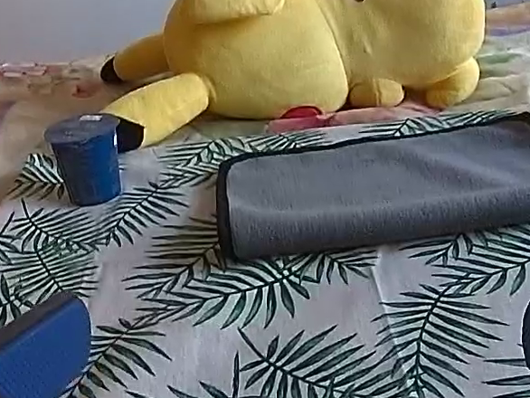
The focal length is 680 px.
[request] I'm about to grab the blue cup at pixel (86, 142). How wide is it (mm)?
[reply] 53 mm
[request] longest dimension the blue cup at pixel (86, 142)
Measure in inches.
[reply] 3.0 in
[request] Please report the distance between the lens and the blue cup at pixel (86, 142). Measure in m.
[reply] 0.536 m
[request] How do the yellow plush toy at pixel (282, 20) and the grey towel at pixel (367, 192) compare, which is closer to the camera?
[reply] the grey towel
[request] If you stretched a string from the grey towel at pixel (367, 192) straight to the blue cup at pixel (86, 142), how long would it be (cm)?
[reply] 23.3 cm
